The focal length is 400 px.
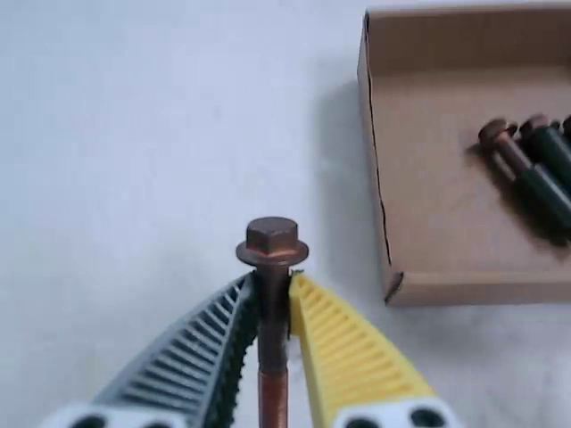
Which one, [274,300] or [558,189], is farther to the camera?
[558,189]

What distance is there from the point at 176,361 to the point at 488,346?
15.7 cm

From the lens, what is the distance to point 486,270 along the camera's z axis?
0.204m

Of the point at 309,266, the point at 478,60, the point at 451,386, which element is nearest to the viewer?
the point at 451,386

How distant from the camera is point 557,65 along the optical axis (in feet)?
0.834

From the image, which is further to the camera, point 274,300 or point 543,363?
point 543,363

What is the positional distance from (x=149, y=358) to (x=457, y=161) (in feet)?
0.660

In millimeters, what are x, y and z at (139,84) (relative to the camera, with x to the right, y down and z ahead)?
(-100, -88, 274)

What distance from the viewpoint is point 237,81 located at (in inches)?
10.68

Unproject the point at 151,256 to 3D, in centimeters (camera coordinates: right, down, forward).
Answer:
(-7.3, 2.3, 21.7)

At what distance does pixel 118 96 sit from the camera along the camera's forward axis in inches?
10.61

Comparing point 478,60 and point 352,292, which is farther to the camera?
point 478,60

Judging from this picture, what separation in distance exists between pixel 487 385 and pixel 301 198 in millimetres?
128

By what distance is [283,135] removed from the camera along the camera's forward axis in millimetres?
250

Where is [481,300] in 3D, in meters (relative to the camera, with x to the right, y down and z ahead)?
(0.090, 0.040, 0.188)

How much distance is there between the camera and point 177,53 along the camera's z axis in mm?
285

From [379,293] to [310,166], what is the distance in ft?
0.276

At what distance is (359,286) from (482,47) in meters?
0.165

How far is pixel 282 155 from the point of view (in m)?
0.243

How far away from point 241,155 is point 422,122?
111mm

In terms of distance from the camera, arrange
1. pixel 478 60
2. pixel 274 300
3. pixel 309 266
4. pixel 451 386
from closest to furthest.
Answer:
pixel 274 300 < pixel 451 386 < pixel 309 266 < pixel 478 60

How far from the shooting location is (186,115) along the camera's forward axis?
26.0 cm

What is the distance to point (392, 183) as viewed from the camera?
0.227 metres
